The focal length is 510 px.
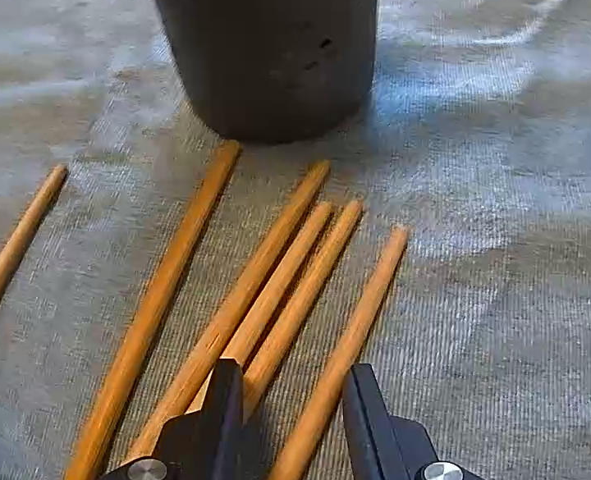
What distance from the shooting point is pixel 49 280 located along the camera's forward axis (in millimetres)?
158

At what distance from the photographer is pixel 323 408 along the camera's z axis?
0.128m

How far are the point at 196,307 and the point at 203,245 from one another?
0.021 metres

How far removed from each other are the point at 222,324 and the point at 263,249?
2.7 cm

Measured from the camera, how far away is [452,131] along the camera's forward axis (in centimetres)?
17.4

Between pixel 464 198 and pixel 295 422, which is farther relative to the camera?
pixel 464 198

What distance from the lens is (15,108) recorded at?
0.680ft

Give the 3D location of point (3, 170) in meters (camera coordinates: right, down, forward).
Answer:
(-0.123, -0.030, 0.187)

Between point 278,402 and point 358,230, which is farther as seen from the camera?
point 358,230

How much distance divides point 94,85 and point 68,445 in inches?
6.05

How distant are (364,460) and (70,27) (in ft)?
0.837

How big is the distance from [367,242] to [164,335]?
0.068 meters

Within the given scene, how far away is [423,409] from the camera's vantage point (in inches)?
4.99

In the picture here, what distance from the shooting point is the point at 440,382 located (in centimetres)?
13.0

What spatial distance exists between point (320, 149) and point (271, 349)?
7.5 centimetres

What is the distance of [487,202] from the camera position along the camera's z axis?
6.22 inches

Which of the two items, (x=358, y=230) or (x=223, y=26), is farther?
(x=358, y=230)

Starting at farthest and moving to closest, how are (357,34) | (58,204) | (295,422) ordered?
1. (58,204)
2. (357,34)
3. (295,422)

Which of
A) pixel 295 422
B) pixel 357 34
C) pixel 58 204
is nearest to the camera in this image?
pixel 295 422

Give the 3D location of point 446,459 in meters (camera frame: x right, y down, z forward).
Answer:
(0.040, 0.058, 0.120)

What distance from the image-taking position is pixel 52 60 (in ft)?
0.733

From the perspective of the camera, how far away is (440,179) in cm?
16.4

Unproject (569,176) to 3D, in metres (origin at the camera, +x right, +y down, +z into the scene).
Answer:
(0.098, -0.023, 0.161)
